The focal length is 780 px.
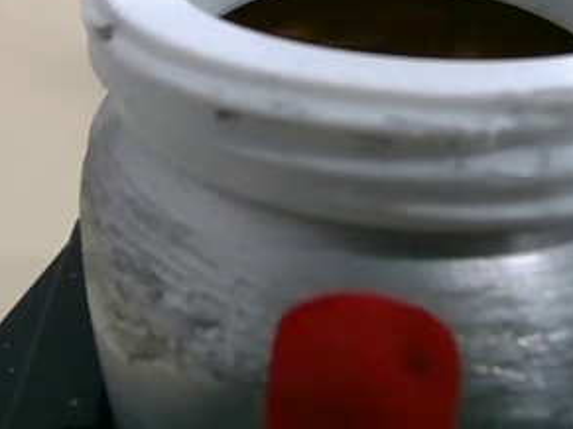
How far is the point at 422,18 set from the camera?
7.0cm

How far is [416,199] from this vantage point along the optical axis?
0.184 feet

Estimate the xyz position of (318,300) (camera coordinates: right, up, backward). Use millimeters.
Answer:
(2, -6, -59)

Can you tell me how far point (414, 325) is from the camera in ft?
0.193

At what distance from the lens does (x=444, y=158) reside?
0.054 meters

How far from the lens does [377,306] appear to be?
5.9 cm

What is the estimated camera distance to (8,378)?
64 mm

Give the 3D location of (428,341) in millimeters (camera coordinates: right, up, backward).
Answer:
(11, -9, -59)

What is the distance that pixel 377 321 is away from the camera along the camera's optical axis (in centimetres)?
5.9

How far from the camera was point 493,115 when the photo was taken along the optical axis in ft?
0.176

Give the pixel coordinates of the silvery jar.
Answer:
[410,264]
